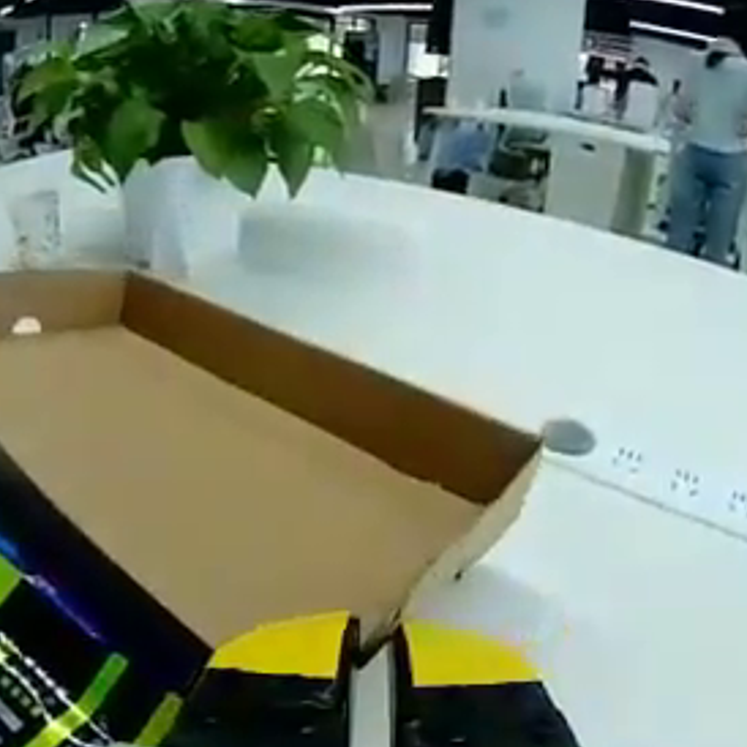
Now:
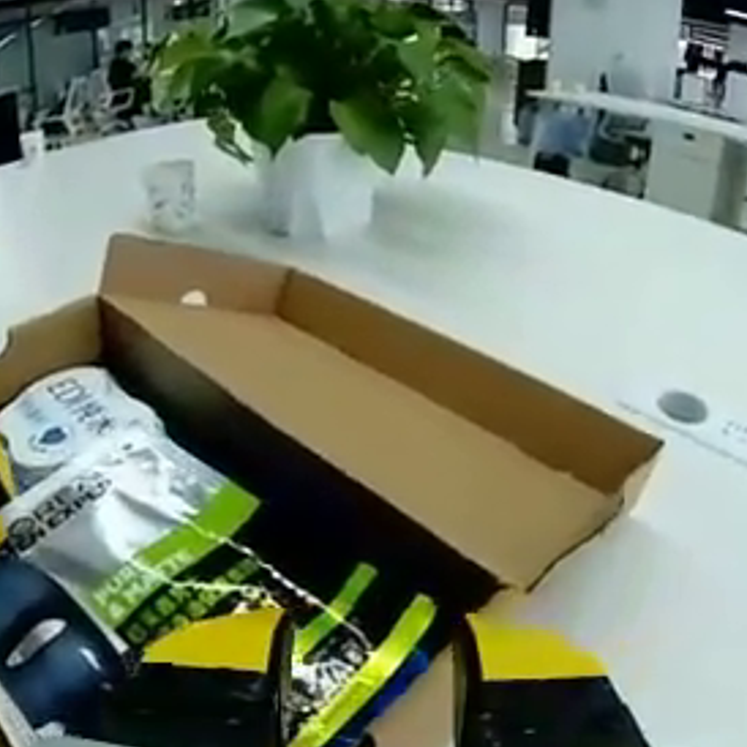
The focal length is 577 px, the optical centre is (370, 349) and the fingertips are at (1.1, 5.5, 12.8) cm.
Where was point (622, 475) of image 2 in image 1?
[500, 485]
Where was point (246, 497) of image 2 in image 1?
[10, 571]
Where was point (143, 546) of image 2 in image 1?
out of view
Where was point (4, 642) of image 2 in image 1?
out of view
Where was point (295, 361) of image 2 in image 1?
[128, 380]
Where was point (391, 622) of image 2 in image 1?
[144, 717]
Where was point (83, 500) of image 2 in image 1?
out of view
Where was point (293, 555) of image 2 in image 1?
[46, 640]
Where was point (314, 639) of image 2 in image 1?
[63, 735]
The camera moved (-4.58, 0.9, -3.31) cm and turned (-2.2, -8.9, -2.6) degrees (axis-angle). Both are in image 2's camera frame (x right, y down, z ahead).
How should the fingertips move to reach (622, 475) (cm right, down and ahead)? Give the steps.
In image 1: (500, 485)
Lens distortion: too large to triangulate
Depth by eye ≈ 27.5 cm
Right of the camera ≈ 13.1 cm
Down from the camera ≈ 6.6 cm
From the fingertips = (right, down, depth) - fingertips = (13.1, 6.6, 27.5) - (1.1, 5.5, 12.8) = (12.0, 1.1, 14.7) cm
If I closed now, would that point be between the fingertips? no
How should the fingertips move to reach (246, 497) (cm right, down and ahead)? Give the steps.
In image 1: (10, 571)
Lens distortion: too large to triangulate
Depth by eye ≈ 21.2 cm
Right of the camera ≈ -4.7 cm
Down from the camera ≈ 5.7 cm
From the fingertips = (right, down, depth) - fingertips = (-4.7, 5.7, 21.2) - (1.1, 5.5, 12.8) = (-5.8, 0.2, 8.4) cm
If I closed now, would that point be between the fingertips? no
